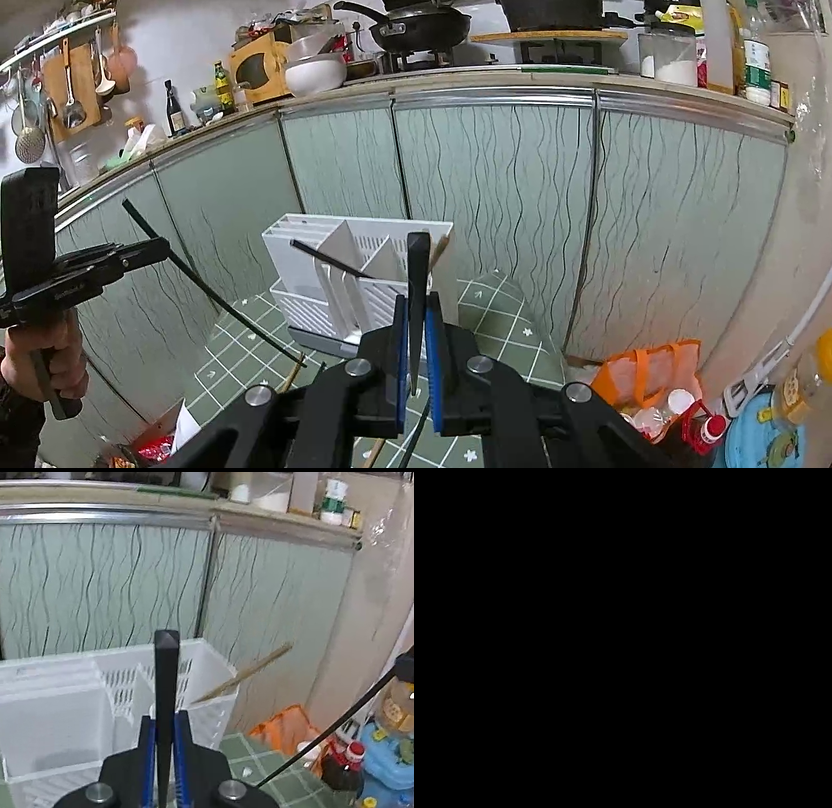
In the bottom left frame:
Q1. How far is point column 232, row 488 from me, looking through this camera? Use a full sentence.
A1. The camera is separated from point column 232, row 488 by 0.85 m.

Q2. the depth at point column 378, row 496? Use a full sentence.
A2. Point column 378, row 496 is at a depth of 0.77 m.

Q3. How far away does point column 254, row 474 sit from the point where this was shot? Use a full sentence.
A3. Point column 254, row 474 sits 0.78 m from the camera.

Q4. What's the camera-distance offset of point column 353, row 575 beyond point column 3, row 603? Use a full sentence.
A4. The extra depth of point column 353, row 575 over point column 3, row 603 is 0.30 m.

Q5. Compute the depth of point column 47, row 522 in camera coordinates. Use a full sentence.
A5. Point column 47, row 522 appears at a camera distance of 0.57 m.

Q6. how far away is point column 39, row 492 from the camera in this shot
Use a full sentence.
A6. Point column 39, row 492 has a depth from the camera of 0.54 m.

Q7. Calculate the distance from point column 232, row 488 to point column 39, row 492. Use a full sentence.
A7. As the crow flies, point column 232, row 488 to point column 39, row 492 is 0.50 m.

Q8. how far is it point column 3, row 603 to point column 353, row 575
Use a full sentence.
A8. distance from point column 3, row 603 to point column 353, row 575 is roughly 0.89 m

